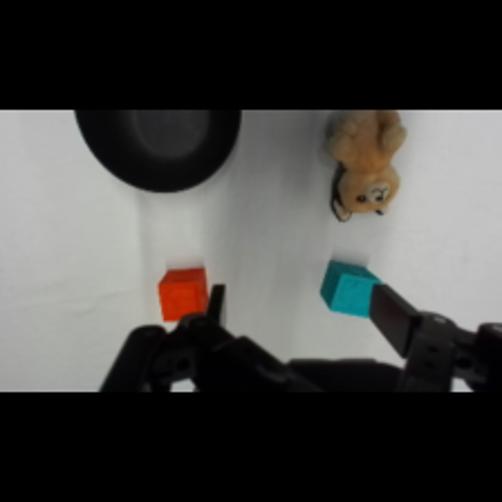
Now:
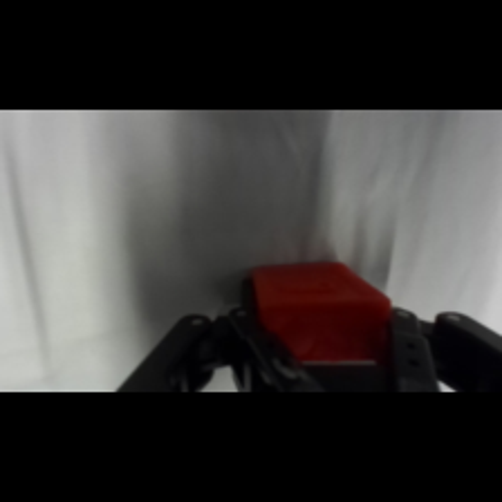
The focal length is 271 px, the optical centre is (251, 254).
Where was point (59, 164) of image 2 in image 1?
[105, 232]
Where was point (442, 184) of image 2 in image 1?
[246, 243]
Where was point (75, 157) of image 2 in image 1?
[110, 230]
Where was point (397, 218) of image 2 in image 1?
[230, 255]
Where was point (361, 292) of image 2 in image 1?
[196, 282]
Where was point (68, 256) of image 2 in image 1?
[106, 263]
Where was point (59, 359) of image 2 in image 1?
[101, 301]
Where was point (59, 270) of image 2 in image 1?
[103, 267]
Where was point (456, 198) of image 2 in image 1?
[253, 249]
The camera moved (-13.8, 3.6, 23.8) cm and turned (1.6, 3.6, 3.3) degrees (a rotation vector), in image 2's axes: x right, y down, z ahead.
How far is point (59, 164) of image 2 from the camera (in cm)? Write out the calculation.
Match in image 1: (105, 232)
Lens distortion: small
Corrected for the turn = (105, 232) rotated by (-1.6, -3.6, -3.3) degrees = (82, 248)
Disparity in y = 248 - 164 = 84 px
Pixels from centre = 248 - 254 = -6 px
Depth = (focal length * move down - pixels from centre * move ahead) / disparity = (271 * 3.6 - (-6) * 23.8) / 84 = (975.6 - (-142.8)) / 84 = 1118.4 / 84 = 13.3 cm
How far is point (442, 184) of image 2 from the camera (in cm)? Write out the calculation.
Match in image 1: (246, 243)
Lens distortion: small
Corrected for the turn = (246, 243) rotated by (-1.6, -3.6, -3.3) degrees = (229, 251)
Disparity in x = 229 - 442 = -213 px
Pixels from centre = 229 - 251 = -22 px
Depth = (focal length * move right - pixels from centre * move ahead) / disparity = (271 * (-13.8) - (-22) * 23.8) / (-213) = (-3739.8 - (-523.6)) / (-213) = -3216.2 / (-213) = 15.1 cm
